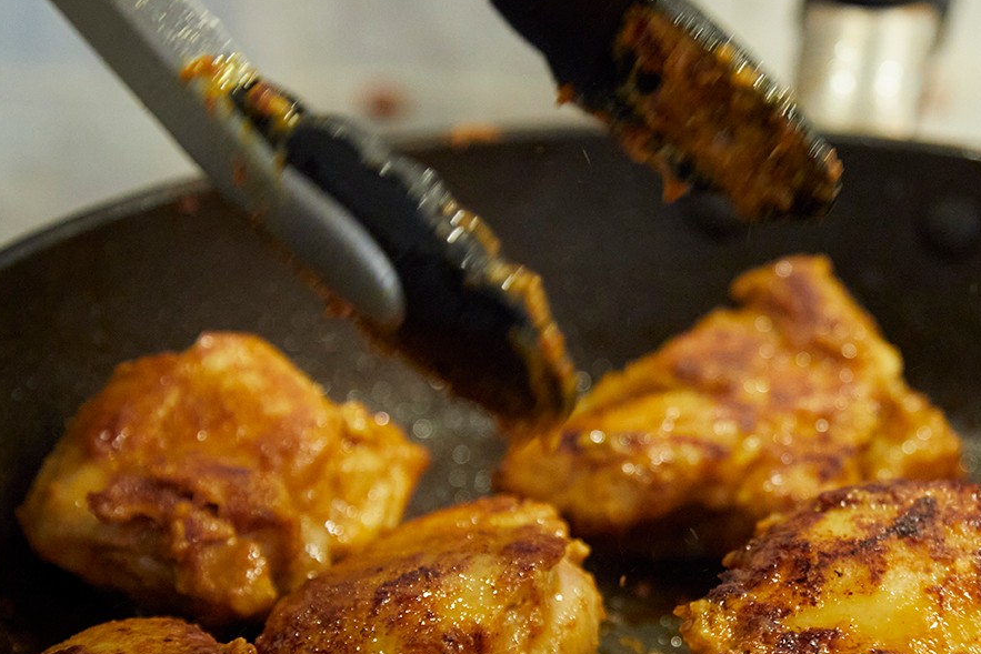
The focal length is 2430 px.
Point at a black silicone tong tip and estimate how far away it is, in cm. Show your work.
Position in the image: (434, 265)
Edges: (264, 82), (563, 415)
Apparent span = √((563 - 264)² + (415 - 82)²) = 448 px
Real span ≈ 7.6 cm
Depth = focal length · real span / apparent span = 2430 · 7.6 / 448 = 41.2 cm
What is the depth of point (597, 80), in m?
0.455
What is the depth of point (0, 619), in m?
0.458
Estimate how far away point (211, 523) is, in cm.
45.1
